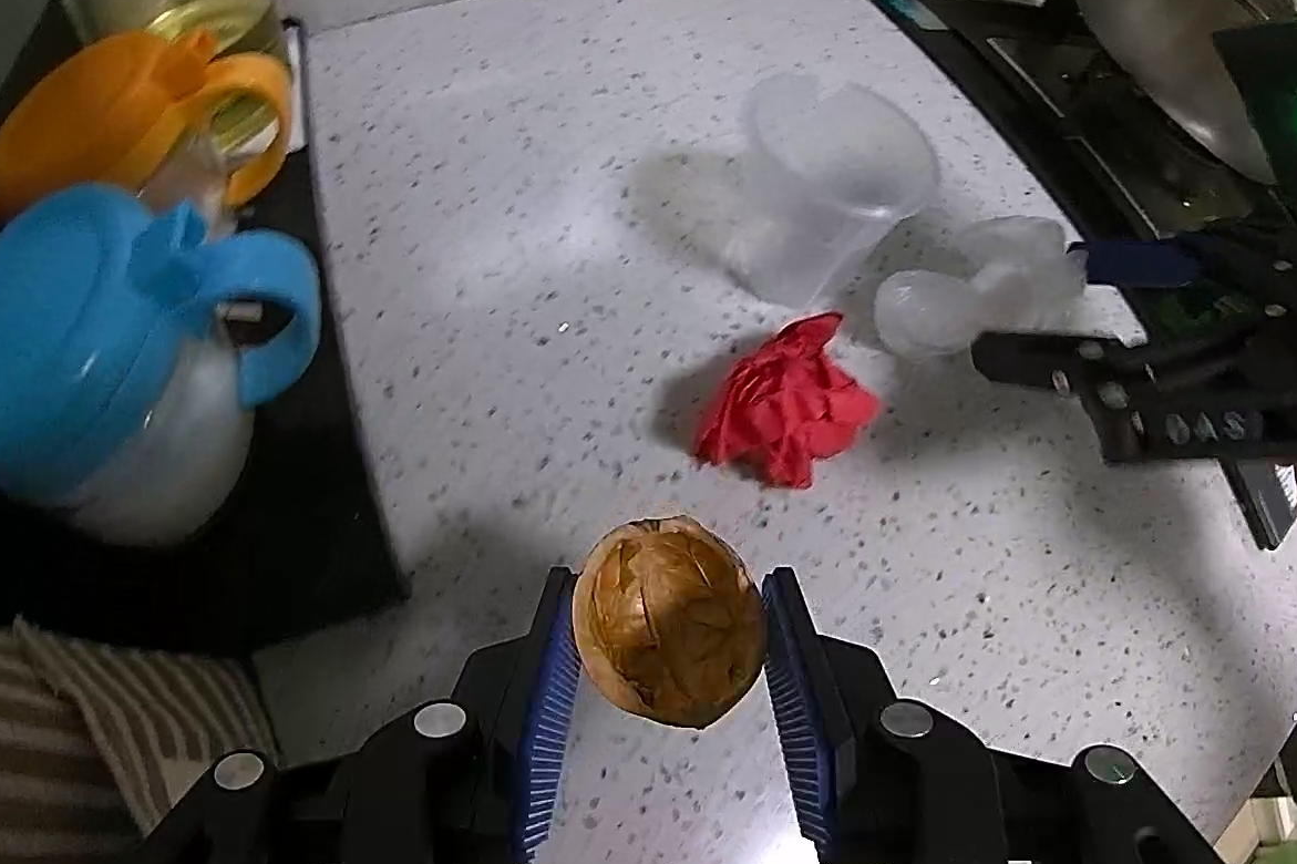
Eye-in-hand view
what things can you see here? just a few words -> brown ball, crumpled red thing, clear cup, lidded containers, striped cloth, robot grippers
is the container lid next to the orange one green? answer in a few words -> no, it's blue
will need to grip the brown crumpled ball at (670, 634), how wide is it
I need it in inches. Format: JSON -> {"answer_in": 1.4}
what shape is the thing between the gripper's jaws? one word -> round
